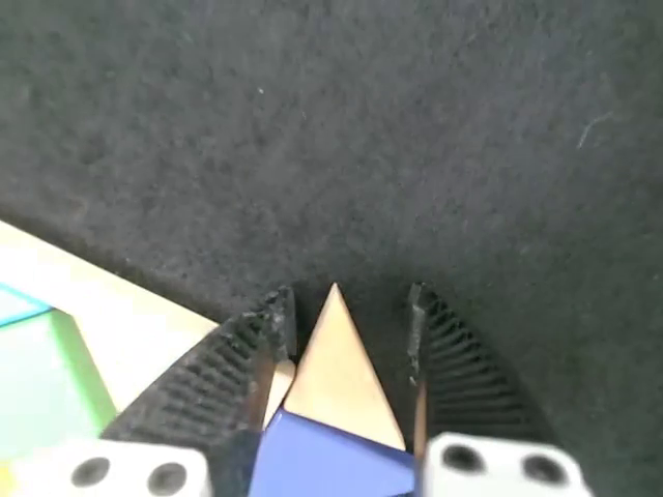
Operator: Tell me the distance from the viewpoint to the tan triangle at [338, 362]. Measure in cm. Just the number.
Robot: 11.9
Operator: What distance is there between the surface at [257, 274] and the surface at [92, 293]? Measure in cm. Just the number.
Robot: 4.2
Operator: What's the depth to the surface at [311, 386]? Measure in cm. Just the number.
Robot: 12.0
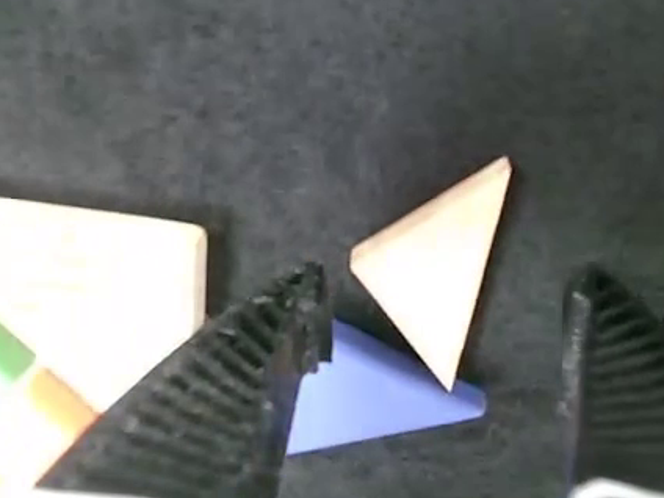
Operator: Tell me the distance from the viewpoint to the surface at [202, 58]. Measure in cm. Just the number.
Robot: 12.7
Operator: What distance is there between the surface at [147, 494] and the tan triangle at [434, 262]? Measure in cm. Just the number.
Robot: 6.8
Operator: What's the depth to the tan triangle at [434, 262]? Measure in cm. Just the number.
Robot: 13.4
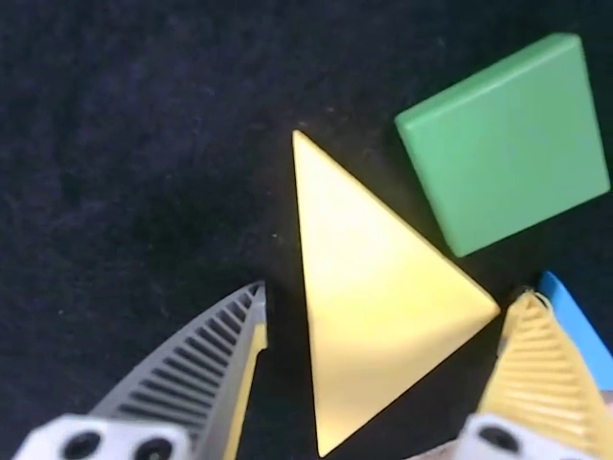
Operator: Tell me the distance from the viewpoint to the surface at [335, 399]. Measure in cm. Just the number.
Robot: 11.9
Operator: What distance is there between the surface at [160, 200] and the yellow triangle at [369, 287]? Measure in cm. Just the number.
Robot: 5.3
Operator: What's the depth to the yellow triangle at [369, 287]? Measure in cm. Just the number.
Robot: 10.6
